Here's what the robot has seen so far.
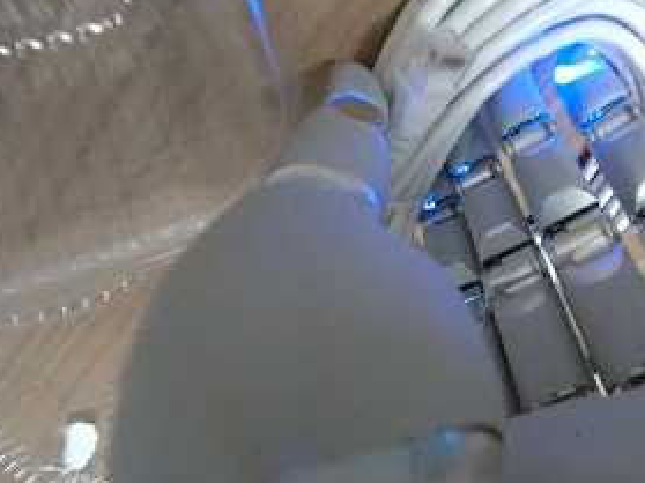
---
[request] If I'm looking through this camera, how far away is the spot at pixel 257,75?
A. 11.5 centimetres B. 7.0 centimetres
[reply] A. 11.5 centimetres
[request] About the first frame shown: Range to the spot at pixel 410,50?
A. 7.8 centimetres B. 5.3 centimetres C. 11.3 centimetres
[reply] C. 11.3 centimetres
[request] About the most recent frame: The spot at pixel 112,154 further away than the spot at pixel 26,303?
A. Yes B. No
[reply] B. No
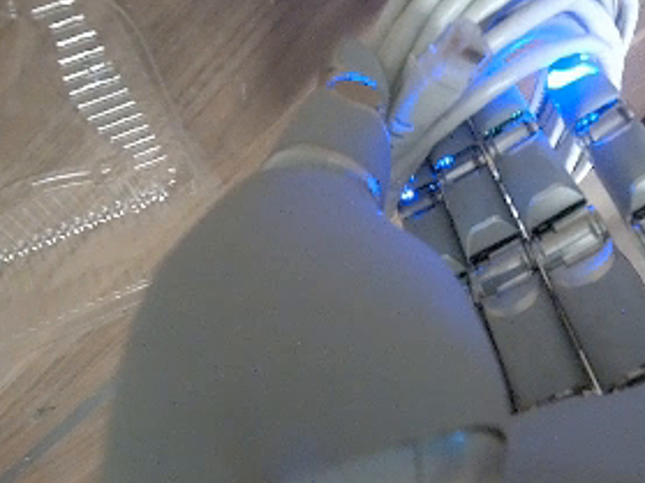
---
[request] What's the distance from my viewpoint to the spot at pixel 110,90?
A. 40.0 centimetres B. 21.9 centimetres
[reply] B. 21.9 centimetres
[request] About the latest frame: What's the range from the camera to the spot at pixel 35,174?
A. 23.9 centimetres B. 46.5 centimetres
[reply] A. 23.9 centimetres
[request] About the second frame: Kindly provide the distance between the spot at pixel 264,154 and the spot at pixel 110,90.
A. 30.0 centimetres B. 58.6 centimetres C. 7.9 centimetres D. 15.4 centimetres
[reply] C. 7.9 centimetres
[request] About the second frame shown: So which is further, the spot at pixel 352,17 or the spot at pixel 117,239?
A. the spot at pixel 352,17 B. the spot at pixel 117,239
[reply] B. the spot at pixel 117,239
